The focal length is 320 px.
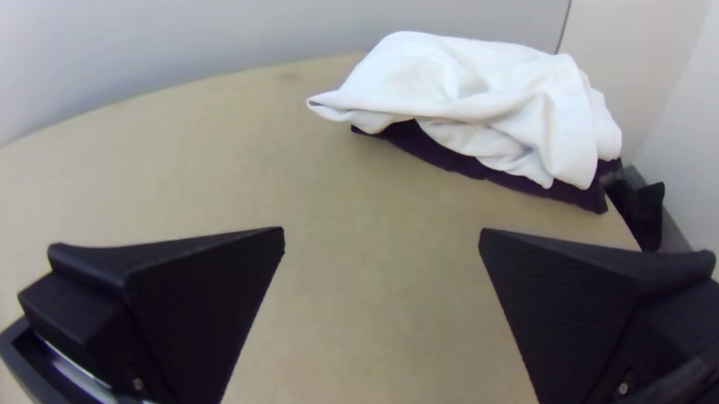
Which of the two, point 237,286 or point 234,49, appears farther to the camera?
point 234,49

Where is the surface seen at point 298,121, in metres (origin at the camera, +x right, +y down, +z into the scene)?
(-0.070, -0.090, 0.345)

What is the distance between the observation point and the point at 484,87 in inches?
9.80

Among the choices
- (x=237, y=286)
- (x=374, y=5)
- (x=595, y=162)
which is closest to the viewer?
(x=237, y=286)

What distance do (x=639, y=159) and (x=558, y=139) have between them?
151.7cm

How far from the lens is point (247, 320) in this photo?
0.272 feet

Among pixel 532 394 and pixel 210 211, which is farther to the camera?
pixel 210 211

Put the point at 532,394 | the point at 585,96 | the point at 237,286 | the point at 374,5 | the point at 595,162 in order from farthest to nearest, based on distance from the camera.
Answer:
the point at 374,5
the point at 585,96
the point at 595,162
the point at 532,394
the point at 237,286

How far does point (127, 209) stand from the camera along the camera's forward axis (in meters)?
0.27

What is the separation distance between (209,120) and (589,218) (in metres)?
0.44

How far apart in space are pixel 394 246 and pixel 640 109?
122.7 cm

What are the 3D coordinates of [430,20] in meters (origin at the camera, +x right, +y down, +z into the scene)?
(0.121, -0.314, 0.476)

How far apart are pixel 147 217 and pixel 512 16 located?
678mm

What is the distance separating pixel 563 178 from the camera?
0.22 meters

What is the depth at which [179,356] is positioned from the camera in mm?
54

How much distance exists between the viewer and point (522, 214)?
0.843 ft

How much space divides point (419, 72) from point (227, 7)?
1.135 ft

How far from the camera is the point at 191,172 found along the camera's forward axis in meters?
0.30

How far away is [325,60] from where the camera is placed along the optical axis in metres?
0.43

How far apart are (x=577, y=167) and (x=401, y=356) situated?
20.0cm

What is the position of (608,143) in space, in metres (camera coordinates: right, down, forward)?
(0.214, -0.043, 0.207)

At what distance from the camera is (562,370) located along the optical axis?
0.06m
